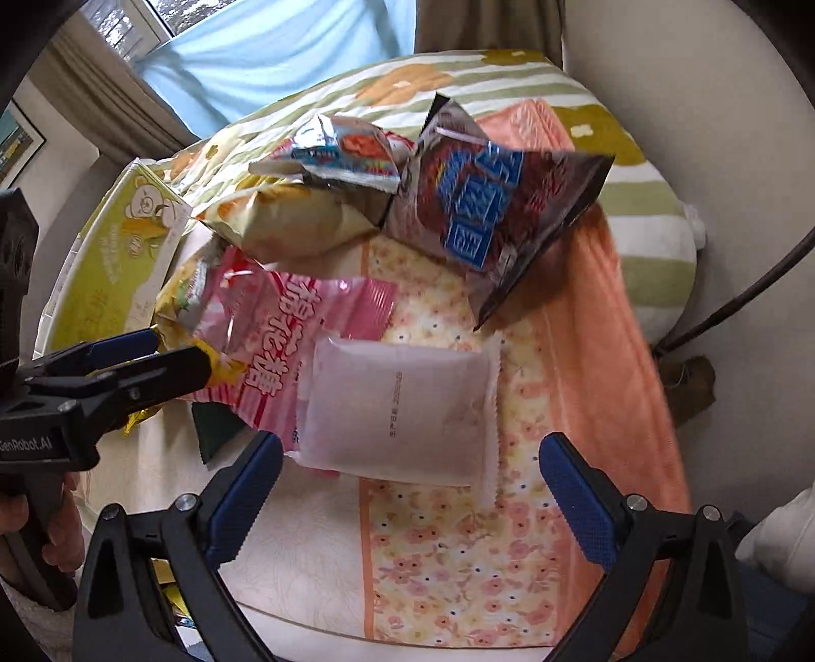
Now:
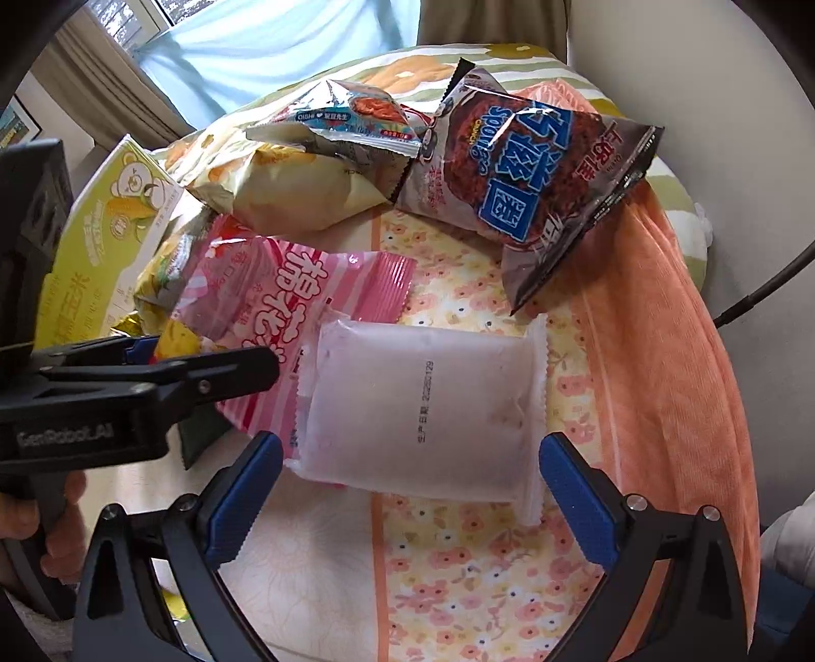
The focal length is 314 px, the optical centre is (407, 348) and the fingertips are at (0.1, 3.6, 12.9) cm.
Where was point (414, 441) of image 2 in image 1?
[388, 436]
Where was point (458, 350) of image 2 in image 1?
[423, 363]
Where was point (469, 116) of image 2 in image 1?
[435, 160]
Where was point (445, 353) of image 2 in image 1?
[412, 365]
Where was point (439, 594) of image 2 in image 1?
[415, 567]
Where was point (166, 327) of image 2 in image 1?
[188, 342]
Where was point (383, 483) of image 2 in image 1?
[367, 470]
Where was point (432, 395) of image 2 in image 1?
[401, 399]
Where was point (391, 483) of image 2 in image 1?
[374, 471]
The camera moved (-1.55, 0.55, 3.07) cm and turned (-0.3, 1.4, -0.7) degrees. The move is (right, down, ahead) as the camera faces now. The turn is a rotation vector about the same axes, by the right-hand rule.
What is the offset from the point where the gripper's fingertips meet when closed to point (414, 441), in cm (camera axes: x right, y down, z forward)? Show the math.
In image 1: (388, 436)
Lens distortion: small
Without the rotation = (388, 436) rotated by (0.3, -1.4, 0.7) degrees = (379, 434)
Disparity in x = 379 − 414 = -35 px
Pixels from centre = 379 − 407 = -28 px
Depth = (focal length × move right − pixels from centre × move ahead) / disparity = (314 × (-1.55) − (-28) × 3.07) / (-35) = (-486.7 − (-85.96)) / (-35) = -400.74 / (-35) = 11.4 cm
Right of the camera ≈ 0.3 cm
Down from the camera ≈ 3.6 cm
Offset = (right, down, depth) − fingertips = (0.3, 3.6, 11.4) − (0.1, 3.6, 12.9) = (0.2, 0.0, -1.5) cm
Is that point where the fingertips would close? yes
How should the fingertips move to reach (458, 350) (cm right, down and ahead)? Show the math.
In image 1: (423, 363)
Lens distortion: small
Without the rotation = (423, 363) rotated by (0.3, -1.4, 0.7) degrees = (415, 361)
Disparity in x = 415 − 458 = -43 px
Pixels from centre = 415 − 407 = 8 px
Depth = (focal length × move right − pixels from centre × move ahead) / disparity = (314 × (-1.55) − 8 × 3.07) / (-43) = (-486.7 − 24.56) / (-43) = -511.26 / (-43) = 11.9 cm
Right of the camera = (x − centre x) × depth / focal length = (458 − 407) × 11.9 / 314 = 1.9 cm
Down from the camera = (y − centre y) × depth / focal length = (350 − 348) × 11.9 / 314 = 0.1 cm
Offset = (right, down, depth) − fingertips = (1.9, 0.1, 11.9) − (0.1, 3.6, 12.9) = (1.8, -3.5, -1.0) cm
Is that point where the fingertips would close? no
